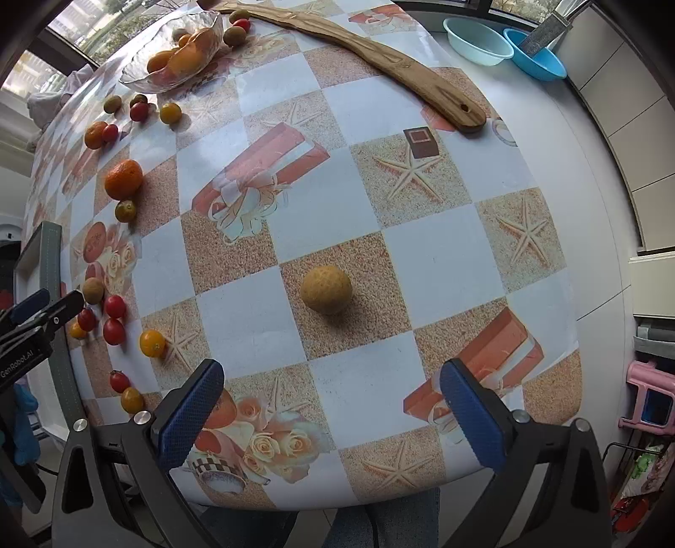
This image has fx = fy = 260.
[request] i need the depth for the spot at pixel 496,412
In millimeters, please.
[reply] Roughly 64 millimeters.
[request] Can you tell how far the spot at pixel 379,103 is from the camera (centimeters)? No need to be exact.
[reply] Roughly 15 centimeters.
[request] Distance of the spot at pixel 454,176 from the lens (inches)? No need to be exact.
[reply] Roughly 6 inches.
